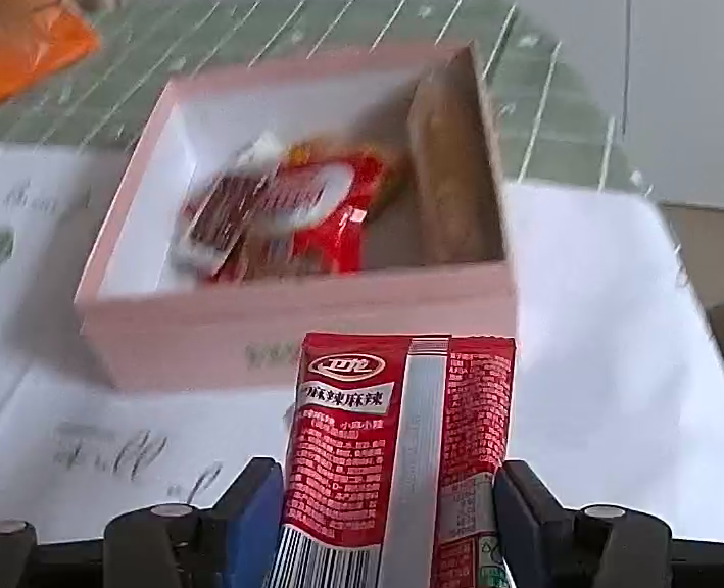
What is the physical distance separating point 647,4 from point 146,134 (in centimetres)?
109.1

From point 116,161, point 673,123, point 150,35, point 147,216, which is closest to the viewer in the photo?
point 147,216

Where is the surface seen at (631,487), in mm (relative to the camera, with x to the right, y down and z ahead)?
(111, 80, 293)

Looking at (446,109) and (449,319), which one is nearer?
(449,319)

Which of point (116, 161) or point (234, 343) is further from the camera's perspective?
point (116, 161)

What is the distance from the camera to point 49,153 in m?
0.559

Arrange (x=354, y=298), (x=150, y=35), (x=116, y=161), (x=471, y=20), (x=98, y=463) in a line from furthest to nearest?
1. (x=150, y=35)
2. (x=471, y=20)
3. (x=116, y=161)
4. (x=98, y=463)
5. (x=354, y=298)

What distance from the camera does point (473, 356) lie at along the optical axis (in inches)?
5.66

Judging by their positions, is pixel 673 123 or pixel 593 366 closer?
pixel 593 366

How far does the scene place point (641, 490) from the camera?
29.1 cm

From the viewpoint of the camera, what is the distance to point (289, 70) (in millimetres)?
453

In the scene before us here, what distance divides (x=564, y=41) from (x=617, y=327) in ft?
3.654

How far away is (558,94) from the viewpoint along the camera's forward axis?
1.630 feet

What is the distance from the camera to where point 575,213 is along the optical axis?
0.411m

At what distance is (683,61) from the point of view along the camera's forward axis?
1269 millimetres

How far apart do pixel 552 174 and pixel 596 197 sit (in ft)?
0.108

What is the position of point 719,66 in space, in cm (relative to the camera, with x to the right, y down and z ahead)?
(65.7, -42.0, 125.0)

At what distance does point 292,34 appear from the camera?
24.43 inches

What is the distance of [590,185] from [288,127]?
19.1cm

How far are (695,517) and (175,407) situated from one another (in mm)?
245

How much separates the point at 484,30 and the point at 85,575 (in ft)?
1.853

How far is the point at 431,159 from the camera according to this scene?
396 mm

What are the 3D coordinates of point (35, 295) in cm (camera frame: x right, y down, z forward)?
(-20.3, 0.1, 44.2)
